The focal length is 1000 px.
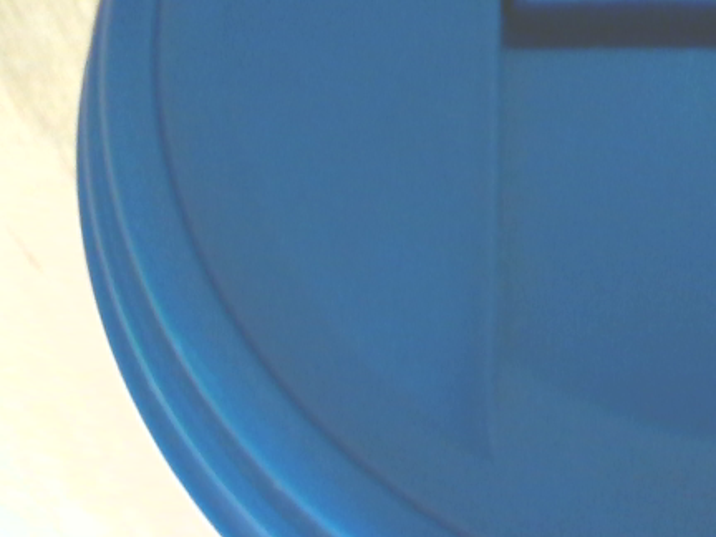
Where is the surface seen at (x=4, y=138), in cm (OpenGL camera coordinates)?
(-10.1, 3.7, -29.7)

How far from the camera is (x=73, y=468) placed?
0.36m

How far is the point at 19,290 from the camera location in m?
0.32

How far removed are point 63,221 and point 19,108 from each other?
0.124 feet

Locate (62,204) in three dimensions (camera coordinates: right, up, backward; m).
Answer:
(-0.089, 0.019, -0.312)

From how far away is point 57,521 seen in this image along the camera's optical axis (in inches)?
14.50

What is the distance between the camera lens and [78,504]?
1.206 ft

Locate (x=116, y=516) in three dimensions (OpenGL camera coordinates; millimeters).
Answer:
(-87, -90, -374)

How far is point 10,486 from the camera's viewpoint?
0.36 meters

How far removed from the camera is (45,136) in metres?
0.30

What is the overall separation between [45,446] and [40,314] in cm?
5.3

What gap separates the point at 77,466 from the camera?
1.180 ft

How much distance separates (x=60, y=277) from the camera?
1.058ft

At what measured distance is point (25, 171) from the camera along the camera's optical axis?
0.996ft

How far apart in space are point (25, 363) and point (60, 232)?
4.8 cm
